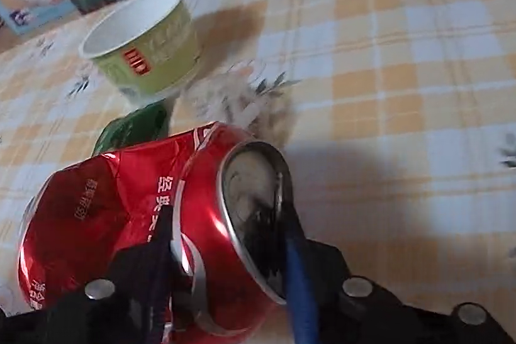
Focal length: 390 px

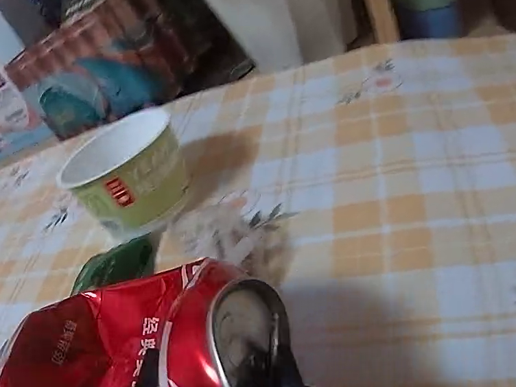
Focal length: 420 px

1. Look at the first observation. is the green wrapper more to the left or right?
left
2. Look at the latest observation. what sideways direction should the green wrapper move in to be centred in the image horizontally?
right
